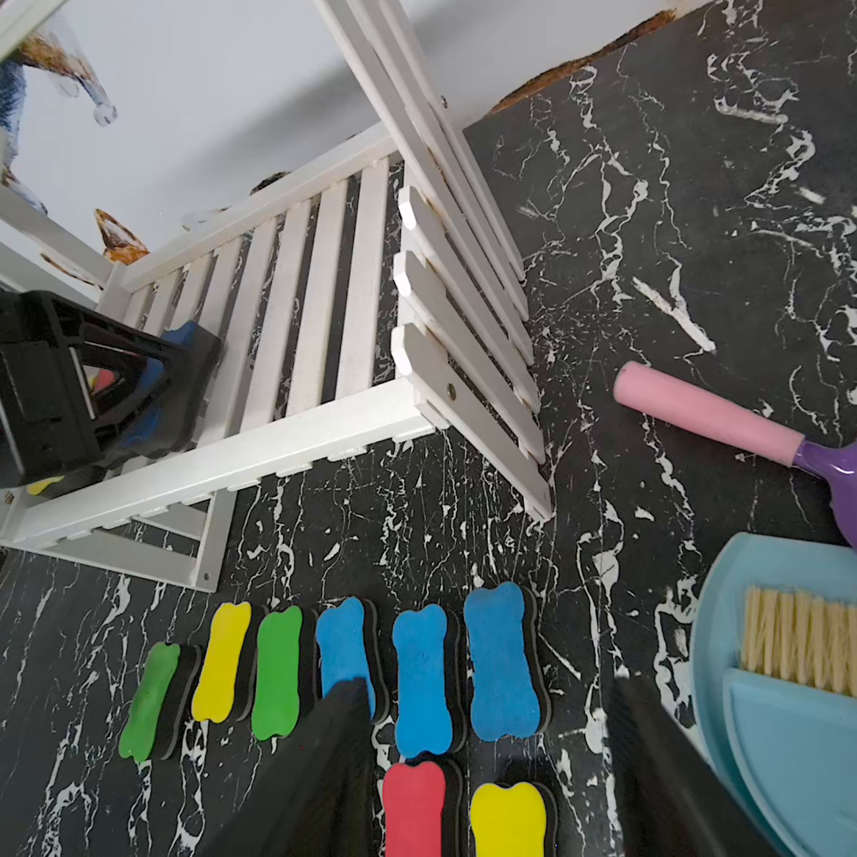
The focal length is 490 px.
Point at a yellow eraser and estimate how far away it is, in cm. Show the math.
Pixel: (513, 812)
Endpoints: (470, 819), (552, 819)
Apparent size = 552 - 470 = 82 px
Physical size: about 4.1 cm
Distance from the camera = focal length * physical size / apparent size = 490 * 4.1 / 82 = 24.5 cm
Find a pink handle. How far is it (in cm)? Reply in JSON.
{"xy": [660, 395], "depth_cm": 28.6}
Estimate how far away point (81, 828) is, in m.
0.366
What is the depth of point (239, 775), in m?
0.328
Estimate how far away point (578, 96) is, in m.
0.467
